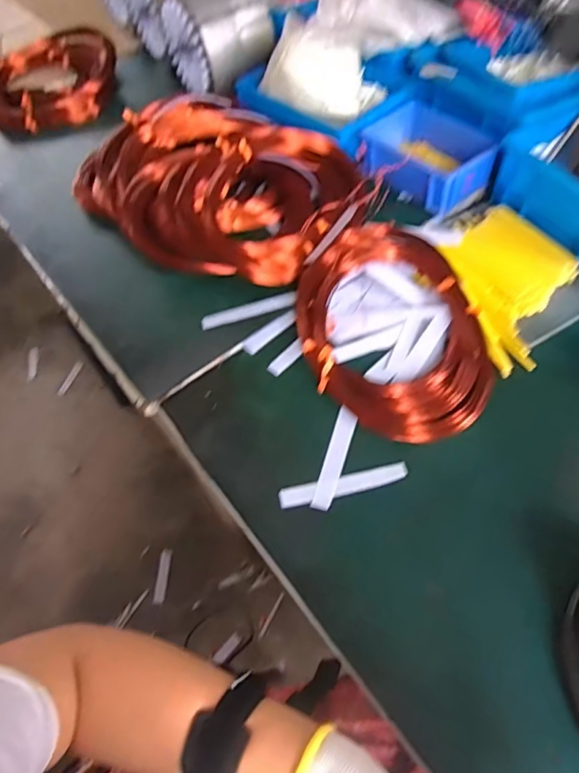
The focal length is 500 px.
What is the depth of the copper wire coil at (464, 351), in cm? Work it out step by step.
Endpoints: (394, 225), (394, 441)
Actual size ≈ 20.7 cm
Apparent size = 441 - 225 = 216 px
Depth = focal length * actual size / apparent size = 500 * 20.7 / 216 = 47.9 cm
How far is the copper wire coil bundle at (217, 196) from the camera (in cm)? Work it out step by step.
Endpoints: (93, 152), (326, 233)
Actual size ≈ 29.5 cm
Apparent size = sqrt((326 - 93)^2 + (233 - 152)^2) = 247 px
Depth = focal length * actual size / apparent size = 500 * 29.5 / 247 = 59.7 cm
